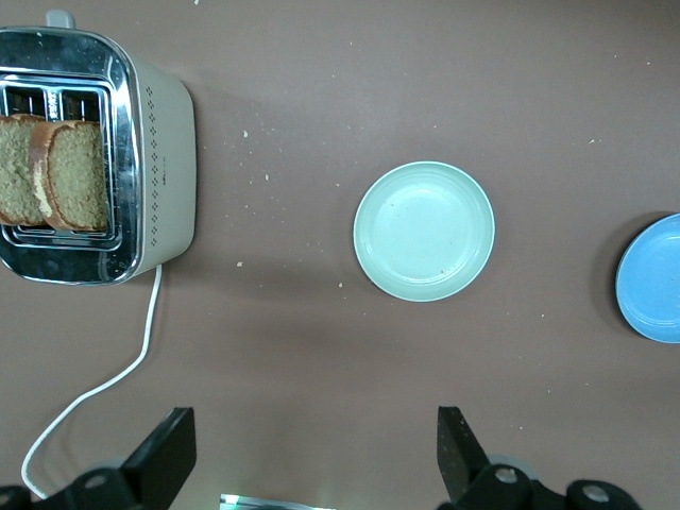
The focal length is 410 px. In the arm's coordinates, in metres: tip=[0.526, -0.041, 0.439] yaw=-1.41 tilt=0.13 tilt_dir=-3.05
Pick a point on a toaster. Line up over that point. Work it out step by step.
Toaster: at (62, 73)
Spot straight below the gripper: (338, 235)
Offset right in the image ~ -0.252 m
Offset up in the image ~ 0.188 m
Image right, in the arm's axes = (cos(yaw), sin(yaw)) = (cos(-1.41), sin(-1.41)) = (0.160, -0.987)
Image up, in the arm's axes = (-sin(yaw), cos(yaw)) = (0.987, 0.160)
Move = offset right * image right + offset up * image up = -0.252 * (0.160, -0.987) + 0.188 * (0.987, 0.160) = (0.145, 0.279) m
Target = tip + move = (0.526, -0.041) + (0.145, 0.279) = (0.671, 0.238) m
Distance to move = sqrt(0.145**2 + 0.279**2) = 0.314 m
Lined up to begin with (within 0.02 m)? 0.314 >= 0.02, so no
